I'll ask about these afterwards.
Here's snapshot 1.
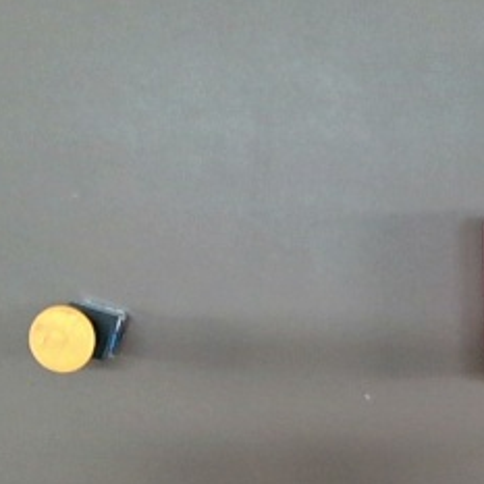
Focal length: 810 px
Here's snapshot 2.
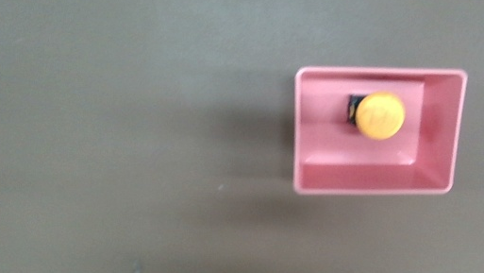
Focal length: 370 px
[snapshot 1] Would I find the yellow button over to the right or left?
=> left
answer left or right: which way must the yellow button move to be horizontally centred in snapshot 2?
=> left
